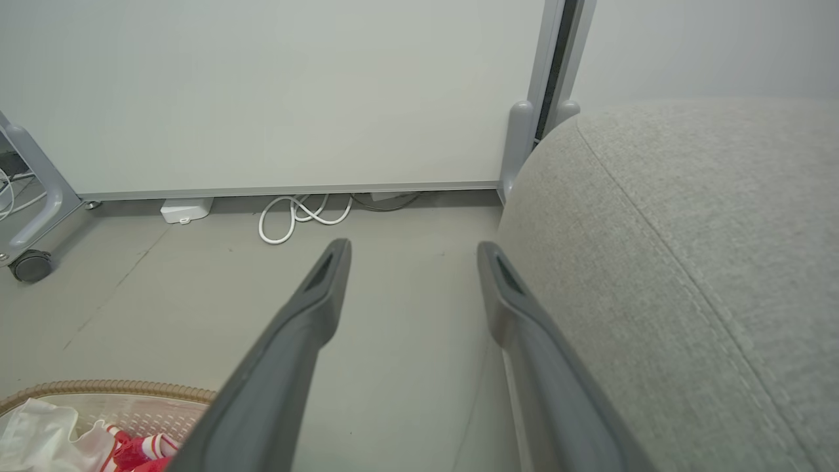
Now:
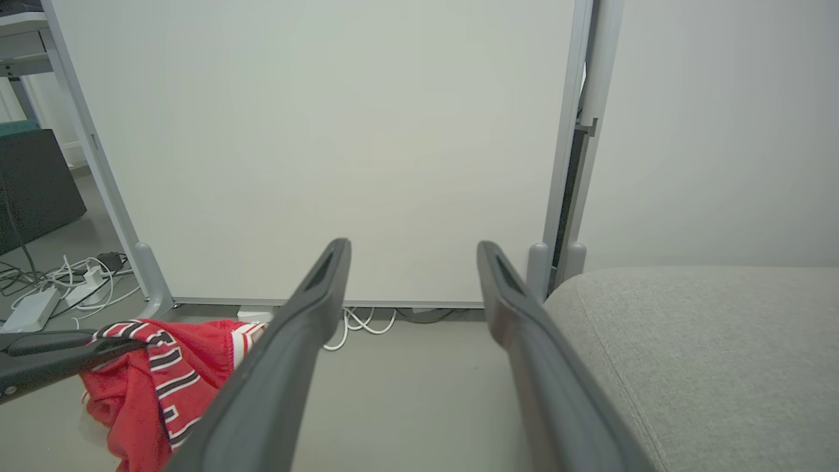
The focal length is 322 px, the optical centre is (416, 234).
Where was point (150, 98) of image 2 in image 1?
out of view
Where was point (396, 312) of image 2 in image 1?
[352, 199]
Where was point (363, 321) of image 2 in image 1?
[313, 211]
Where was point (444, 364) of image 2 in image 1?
[407, 252]
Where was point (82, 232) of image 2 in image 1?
out of view
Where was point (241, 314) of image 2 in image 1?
[165, 211]
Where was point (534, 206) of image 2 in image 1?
[519, 46]
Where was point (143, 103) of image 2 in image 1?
out of view
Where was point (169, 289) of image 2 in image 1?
[70, 184]
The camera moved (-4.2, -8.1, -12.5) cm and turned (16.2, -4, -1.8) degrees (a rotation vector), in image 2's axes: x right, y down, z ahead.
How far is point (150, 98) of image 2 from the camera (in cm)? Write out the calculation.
Match in image 1: out of view, so can't triangulate
Estimated depth: about 62.2 cm
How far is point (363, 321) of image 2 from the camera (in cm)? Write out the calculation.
Match in image 1: (313, 211)
Lens distortion: small
Corrected for the turn = (313, 211) rotated by (-16.2, 4, 1.8) degrees = (335, 300)
Parallax in x = 335 - 363 = -28 px
Pixels from centre = 335 - 416 = -81 px
Depth = (focal length * move right - pixels from centre * move ahead) / parallax = (322 * (-4.2) - (-81) * (-12.5)) / (-28) = (-1352.4 - 1012.5) / (-28) = -2364.9 / (-28) = 84.5 cm
